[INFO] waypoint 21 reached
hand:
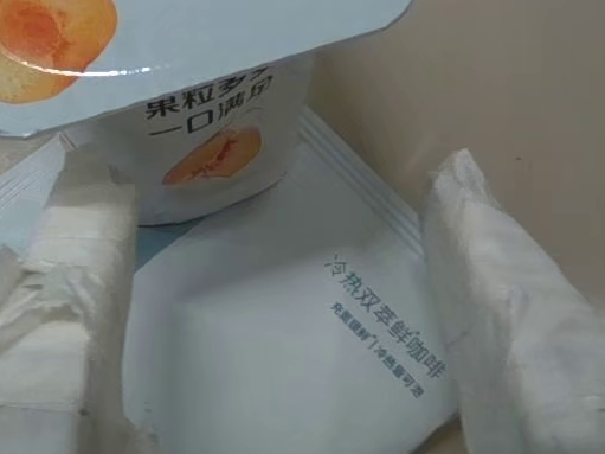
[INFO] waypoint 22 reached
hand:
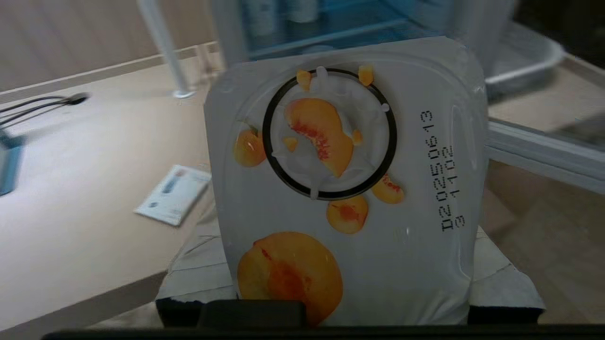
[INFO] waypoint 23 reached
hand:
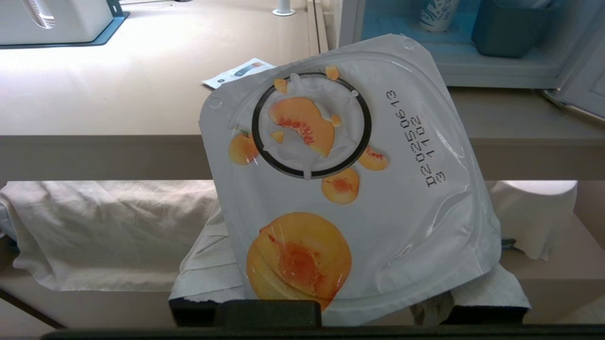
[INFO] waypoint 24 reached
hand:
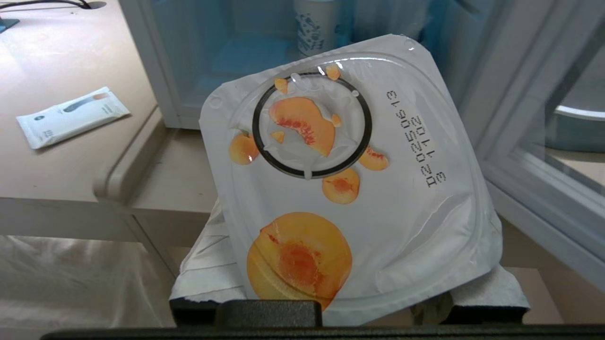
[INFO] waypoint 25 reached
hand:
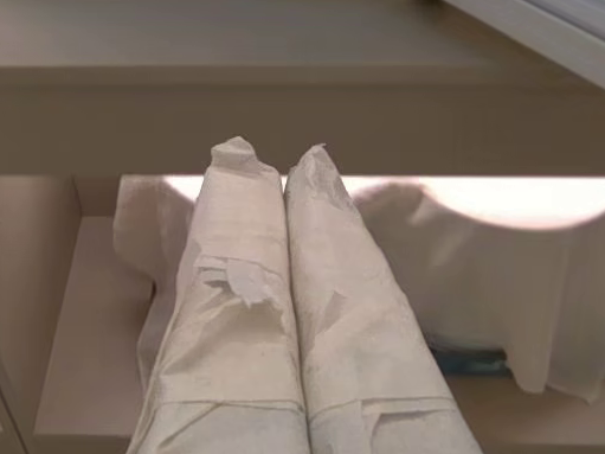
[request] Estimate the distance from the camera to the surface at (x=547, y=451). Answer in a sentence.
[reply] The surface at (x=547, y=451) lies at roughly 88 centimetres from the camera.
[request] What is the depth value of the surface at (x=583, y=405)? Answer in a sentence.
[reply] The surface at (x=583, y=405) has a depth from the camera of 91 centimetres.
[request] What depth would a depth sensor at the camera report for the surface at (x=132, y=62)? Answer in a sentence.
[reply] The surface at (x=132, y=62) has a depth from the camera of 48 centimetres.
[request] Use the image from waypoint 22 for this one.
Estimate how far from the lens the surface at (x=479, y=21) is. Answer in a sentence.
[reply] Measured from the camera, the surface at (x=479, y=21) is 43 centimetres away.
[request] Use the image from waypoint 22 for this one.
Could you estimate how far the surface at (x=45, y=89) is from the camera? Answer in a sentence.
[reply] The z-distance from the camera to the surface at (x=45, y=89) is 85 centimetres.
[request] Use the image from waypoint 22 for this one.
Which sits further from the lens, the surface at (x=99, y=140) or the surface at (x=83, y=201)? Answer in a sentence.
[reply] Depth comparison of the surface at (x=83, y=201) and the surface at (x=99, y=140): the farther is the surface at (x=99, y=140).
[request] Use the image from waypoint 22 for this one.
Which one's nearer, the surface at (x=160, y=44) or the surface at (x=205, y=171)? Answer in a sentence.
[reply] The nearer to the camera, of the surface at (x=160, y=44) and the surface at (x=205, y=171), is the surface at (x=205, y=171).
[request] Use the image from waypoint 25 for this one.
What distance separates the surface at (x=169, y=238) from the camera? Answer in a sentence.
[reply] The camera sees the surface at (x=169, y=238) at a depth of 82 centimetres.
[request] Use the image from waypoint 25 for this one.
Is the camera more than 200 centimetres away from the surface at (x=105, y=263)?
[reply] no
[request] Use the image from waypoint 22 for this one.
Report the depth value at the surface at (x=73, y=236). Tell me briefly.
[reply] The depth at the surface at (x=73, y=236) is 53 centimetres.
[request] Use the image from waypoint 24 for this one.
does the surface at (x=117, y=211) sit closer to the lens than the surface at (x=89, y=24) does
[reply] yes
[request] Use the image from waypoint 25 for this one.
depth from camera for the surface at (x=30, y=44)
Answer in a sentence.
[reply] Relative to the camera, the surface at (x=30, y=44) sits at a depth of 49 centimetres.
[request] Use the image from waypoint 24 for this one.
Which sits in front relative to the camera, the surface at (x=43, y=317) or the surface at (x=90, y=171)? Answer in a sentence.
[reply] For the surface at (x=43, y=317) versus the surface at (x=90, y=171), closer to the camera is the surface at (x=90, y=171).
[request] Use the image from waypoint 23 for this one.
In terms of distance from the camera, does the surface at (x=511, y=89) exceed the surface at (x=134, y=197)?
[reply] no
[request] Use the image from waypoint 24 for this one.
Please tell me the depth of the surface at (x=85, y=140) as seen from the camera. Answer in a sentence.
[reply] The distance between the lens and the surface at (x=85, y=140) is 41 centimetres.
